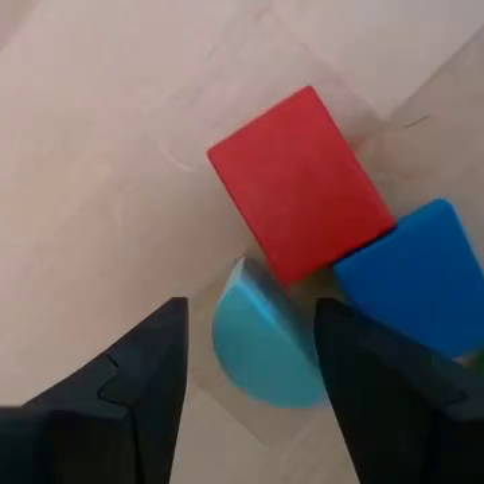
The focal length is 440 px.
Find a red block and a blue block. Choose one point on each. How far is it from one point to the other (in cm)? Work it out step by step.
Red block: pixel (304, 194), depth ≈ 9.4 cm
Blue block: pixel (412, 280), depth ≈ 9.7 cm
Offset across the image ≈ 3.1 cm
Depth offset = 9.7 - 9.4 = 0.3 cm
Straight-line distance = √(offset across the image² + depth offset²) = √(3.1² + 0.3²) = 3.1 cm
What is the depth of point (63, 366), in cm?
14.3
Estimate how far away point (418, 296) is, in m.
0.10
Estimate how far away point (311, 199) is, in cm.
9.4
